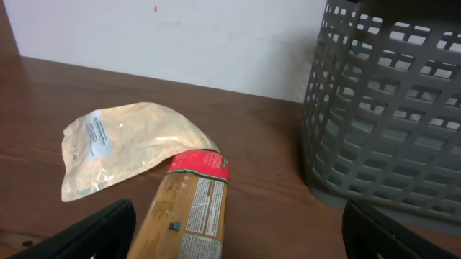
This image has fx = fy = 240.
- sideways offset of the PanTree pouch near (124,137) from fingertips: 15.2 centimetres to the left
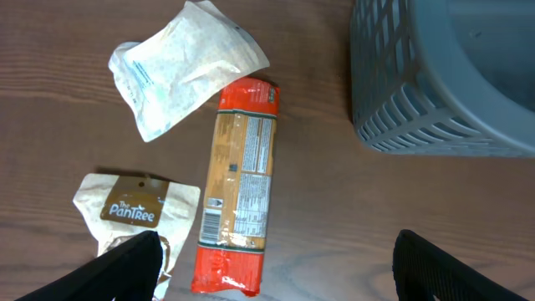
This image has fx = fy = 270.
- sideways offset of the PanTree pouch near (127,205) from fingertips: 18.3 centimetres to the left
